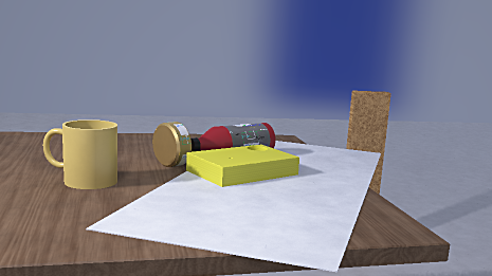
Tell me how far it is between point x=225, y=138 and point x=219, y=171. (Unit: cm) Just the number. 16
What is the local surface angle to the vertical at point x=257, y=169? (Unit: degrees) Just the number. 0
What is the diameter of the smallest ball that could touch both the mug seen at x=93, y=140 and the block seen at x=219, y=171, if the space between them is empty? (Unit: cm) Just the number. 13
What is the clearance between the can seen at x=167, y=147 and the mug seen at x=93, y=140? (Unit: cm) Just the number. 11
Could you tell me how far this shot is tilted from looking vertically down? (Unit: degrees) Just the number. 78
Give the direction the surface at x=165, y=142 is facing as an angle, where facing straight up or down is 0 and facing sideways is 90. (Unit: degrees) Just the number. 90
